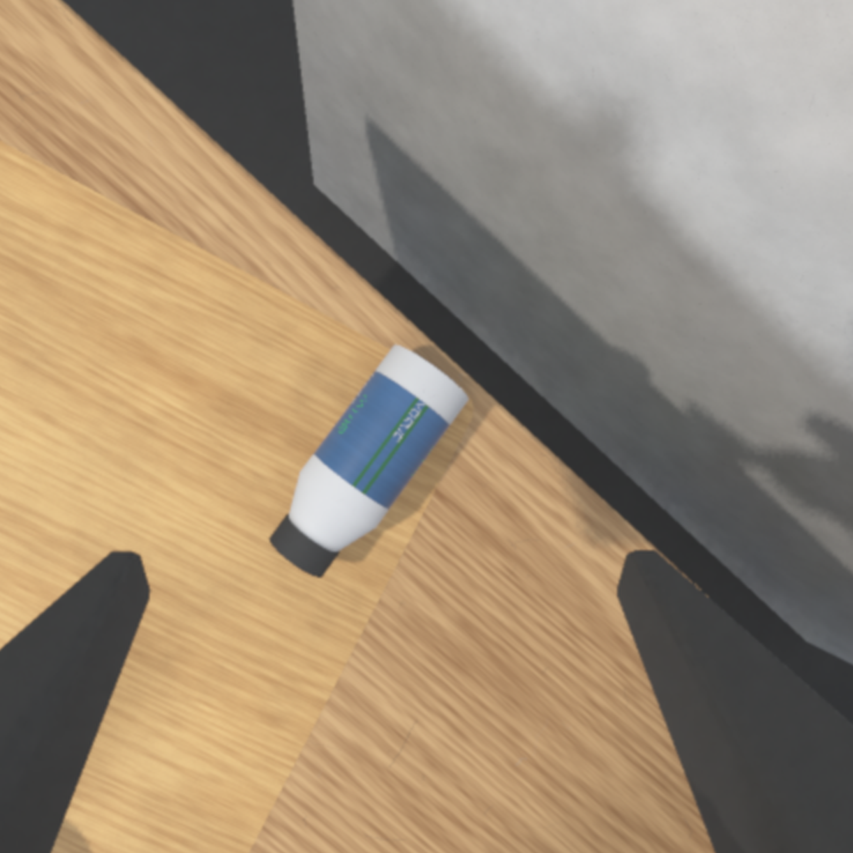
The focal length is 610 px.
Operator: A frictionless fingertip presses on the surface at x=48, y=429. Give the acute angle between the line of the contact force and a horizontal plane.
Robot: 90°.
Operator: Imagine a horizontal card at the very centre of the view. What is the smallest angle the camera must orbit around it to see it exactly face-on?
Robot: 8°.
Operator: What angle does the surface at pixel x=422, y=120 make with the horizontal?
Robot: 90°.
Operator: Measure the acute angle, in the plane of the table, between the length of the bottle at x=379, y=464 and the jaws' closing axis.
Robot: 54°.
